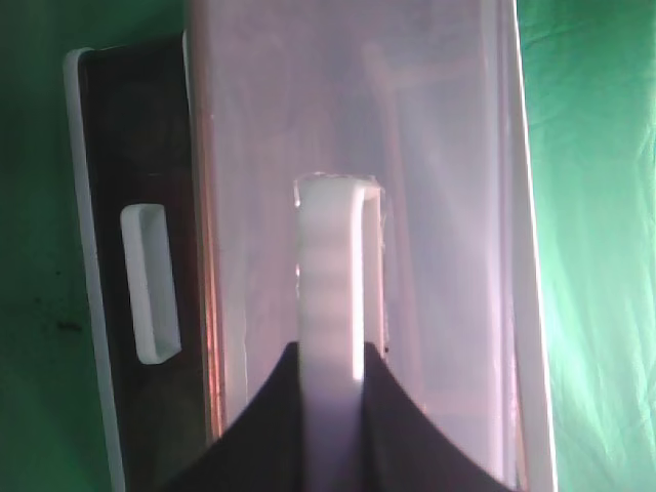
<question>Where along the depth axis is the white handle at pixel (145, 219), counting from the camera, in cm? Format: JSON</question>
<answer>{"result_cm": 35.9}</answer>
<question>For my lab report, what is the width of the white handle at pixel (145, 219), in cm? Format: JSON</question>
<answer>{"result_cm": 3.2}</answer>
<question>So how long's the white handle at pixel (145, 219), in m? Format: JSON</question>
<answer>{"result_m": 0.111}</answer>
